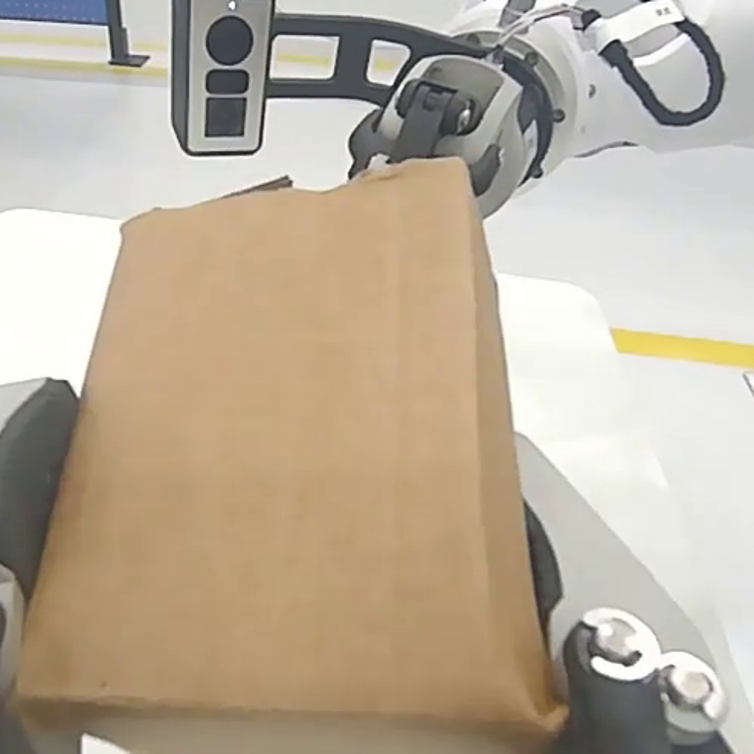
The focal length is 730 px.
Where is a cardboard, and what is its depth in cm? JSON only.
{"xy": [287, 554], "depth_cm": 9.5}
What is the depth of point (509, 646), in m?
0.087
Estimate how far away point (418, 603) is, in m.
0.089
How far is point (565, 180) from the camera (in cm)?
235.8
